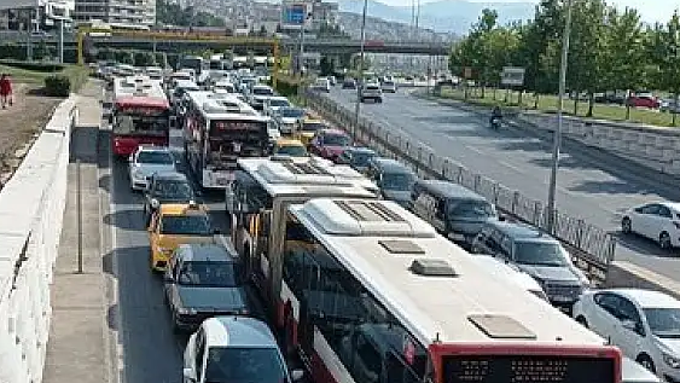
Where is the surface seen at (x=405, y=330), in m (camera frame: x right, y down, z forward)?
(0.68, 1.47, 11.98)

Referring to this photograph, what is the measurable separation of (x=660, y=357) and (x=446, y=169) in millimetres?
24181

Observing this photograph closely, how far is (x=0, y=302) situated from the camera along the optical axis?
881cm

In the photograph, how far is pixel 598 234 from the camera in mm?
30248

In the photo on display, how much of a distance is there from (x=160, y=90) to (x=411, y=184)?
13.6m

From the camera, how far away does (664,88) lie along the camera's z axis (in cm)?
5742

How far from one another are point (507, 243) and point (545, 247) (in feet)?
2.61

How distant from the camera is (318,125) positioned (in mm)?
55251

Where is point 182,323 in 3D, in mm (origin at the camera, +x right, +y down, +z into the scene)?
(-2698, 2263, 19253)

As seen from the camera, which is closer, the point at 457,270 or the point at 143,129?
the point at 457,270

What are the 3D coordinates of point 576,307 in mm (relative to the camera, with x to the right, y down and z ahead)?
(4395, 2168, 21439)

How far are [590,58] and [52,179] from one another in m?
47.6

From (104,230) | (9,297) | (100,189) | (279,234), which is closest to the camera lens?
(9,297)

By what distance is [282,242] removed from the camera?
793 inches

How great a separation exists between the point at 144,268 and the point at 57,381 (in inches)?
339

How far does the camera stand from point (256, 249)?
2296 cm

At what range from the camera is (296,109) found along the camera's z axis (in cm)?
6046

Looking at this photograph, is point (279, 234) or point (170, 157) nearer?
point (279, 234)

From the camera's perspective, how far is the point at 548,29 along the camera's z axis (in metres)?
72.7

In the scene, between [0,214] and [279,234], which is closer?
[0,214]

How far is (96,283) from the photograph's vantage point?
22.6 m

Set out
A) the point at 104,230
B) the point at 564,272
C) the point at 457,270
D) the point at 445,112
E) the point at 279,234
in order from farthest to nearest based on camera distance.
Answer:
the point at 445,112
the point at 104,230
the point at 564,272
the point at 279,234
the point at 457,270

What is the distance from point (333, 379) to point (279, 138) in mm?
31222
